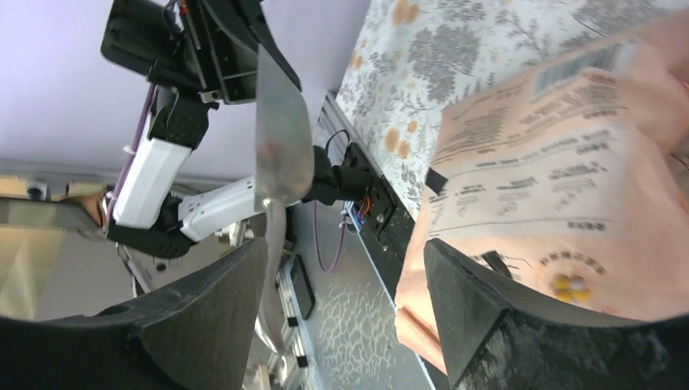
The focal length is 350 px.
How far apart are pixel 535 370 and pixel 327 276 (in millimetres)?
721

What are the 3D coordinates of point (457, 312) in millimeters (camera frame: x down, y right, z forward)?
(34, 33, 104)

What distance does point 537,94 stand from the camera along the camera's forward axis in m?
0.28

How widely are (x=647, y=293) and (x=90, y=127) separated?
2.972 feet

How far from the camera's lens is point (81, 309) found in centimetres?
196.1

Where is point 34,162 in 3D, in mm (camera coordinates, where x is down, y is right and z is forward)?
(-77, -669, 742)

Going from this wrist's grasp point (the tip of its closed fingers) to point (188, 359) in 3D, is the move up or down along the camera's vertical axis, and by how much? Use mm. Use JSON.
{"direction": "down", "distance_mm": 17}

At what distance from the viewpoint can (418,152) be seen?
1.725 ft

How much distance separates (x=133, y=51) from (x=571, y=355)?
0.42 metres

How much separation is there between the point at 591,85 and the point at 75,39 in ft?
2.57

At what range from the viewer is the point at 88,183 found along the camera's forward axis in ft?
2.57

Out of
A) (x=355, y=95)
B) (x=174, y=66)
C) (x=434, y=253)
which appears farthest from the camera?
(x=355, y=95)

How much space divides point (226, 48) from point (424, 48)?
13.07 inches

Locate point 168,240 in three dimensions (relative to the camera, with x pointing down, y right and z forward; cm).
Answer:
(6.5, -28.2, 55.1)

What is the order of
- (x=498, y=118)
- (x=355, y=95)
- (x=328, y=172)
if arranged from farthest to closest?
(x=355, y=95)
(x=328, y=172)
(x=498, y=118)

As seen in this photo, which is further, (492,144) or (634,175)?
(492,144)

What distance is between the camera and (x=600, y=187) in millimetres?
204

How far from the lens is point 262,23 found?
300 mm

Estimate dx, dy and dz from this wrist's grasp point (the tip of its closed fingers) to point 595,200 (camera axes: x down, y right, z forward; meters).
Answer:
(-0.018, 0.145, 0.054)

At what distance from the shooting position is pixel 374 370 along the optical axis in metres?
0.58

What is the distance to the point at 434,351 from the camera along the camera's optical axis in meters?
0.33

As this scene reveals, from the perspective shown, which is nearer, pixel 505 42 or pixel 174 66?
pixel 174 66

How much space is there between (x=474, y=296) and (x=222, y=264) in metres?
0.07

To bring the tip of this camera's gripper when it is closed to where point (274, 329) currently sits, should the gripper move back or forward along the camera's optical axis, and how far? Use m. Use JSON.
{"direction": "forward", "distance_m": 0.050}

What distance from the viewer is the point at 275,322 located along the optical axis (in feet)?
0.66

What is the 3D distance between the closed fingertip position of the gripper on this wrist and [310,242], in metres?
0.73

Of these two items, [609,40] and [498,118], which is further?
[498,118]
